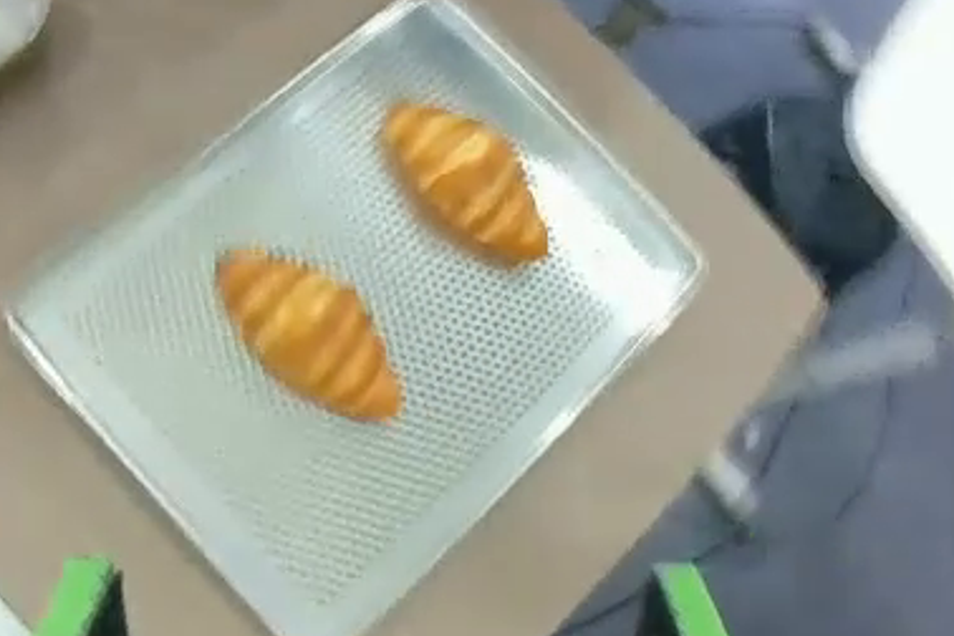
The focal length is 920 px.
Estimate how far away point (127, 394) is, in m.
0.564
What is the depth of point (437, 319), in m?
0.622
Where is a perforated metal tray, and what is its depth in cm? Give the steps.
Position in the image: (321, 516)
Edge pixels: (213, 148), (519, 476)
Apparent size = √((519 − 213)² + (476 − 148)²) = 449 px
True size ≈ 30.5 cm
Depth = focal length × true size / apparent size = 920 × 30.5 / 449 = 62.5 cm
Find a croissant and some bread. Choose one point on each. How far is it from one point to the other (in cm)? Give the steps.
Croissant: pixel (299, 319), depth ≈ 55.3 cm
Bread: pixel (463, 170), depth ≈ 60.1 cm
Gap in the image plane ≈ 14.3 cm
Depth gap = 60.1 − 55.3 = 4.8 cm
Distance = √(gap in the image plane² + depth gap²) = √(14.3² + 4.8²) = 15.1 cm
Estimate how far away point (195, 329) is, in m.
0.583
